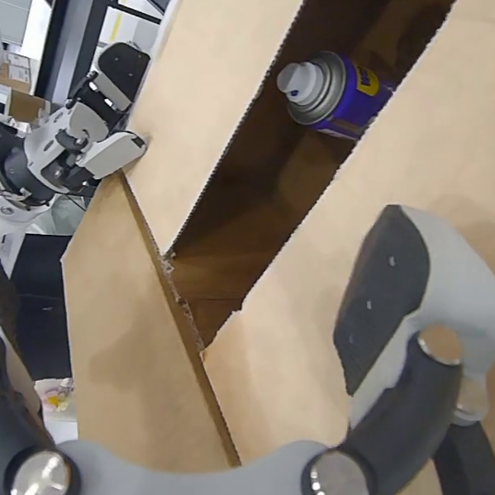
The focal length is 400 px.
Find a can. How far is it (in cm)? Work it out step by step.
Location: (332, 94)
Edges: (312, 130), (348, 59)
Size in pixels = √((348 - 312)² + (130 - 59)²) = 80 px
Real size ≈ 4.4 cm
Depth = focal length · real size / size in pixels = 400 · 4.4 / 80 = 22.0 cm
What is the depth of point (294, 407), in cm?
14.7
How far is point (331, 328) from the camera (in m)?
0.138
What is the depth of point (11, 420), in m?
0.067
